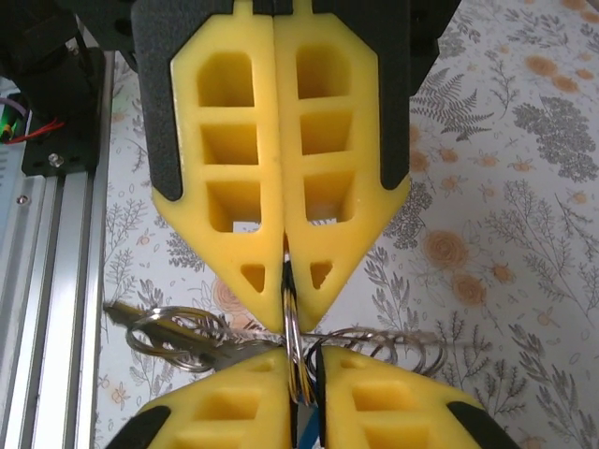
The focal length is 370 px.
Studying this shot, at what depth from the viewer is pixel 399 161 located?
7.4 cm

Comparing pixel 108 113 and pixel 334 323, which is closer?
pixel 334 323

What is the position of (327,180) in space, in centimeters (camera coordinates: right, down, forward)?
(0.5, -0.9, 7.5)

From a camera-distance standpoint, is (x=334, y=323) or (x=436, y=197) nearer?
(x=334, y=323)

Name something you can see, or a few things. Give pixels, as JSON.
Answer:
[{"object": "blue-tagged key", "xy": [307, 432]}, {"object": "keyring", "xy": [292, 341]}]

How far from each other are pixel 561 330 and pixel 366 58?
1.096 ft

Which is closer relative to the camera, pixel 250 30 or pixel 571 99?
pixel 250 30

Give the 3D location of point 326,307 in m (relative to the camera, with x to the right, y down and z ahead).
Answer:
(0.005, 0.018, 0.078)

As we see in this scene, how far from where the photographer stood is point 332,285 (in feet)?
0.25

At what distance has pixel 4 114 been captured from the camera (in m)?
0.42

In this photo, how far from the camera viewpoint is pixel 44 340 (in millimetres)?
293

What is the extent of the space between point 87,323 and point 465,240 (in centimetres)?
34.3

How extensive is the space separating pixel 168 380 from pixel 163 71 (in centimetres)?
26.8

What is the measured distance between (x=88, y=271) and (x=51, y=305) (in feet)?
0.13

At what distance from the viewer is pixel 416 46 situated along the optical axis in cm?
11.3

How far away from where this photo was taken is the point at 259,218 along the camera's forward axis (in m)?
0.09

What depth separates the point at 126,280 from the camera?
319 mm

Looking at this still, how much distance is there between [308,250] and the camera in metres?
0.07
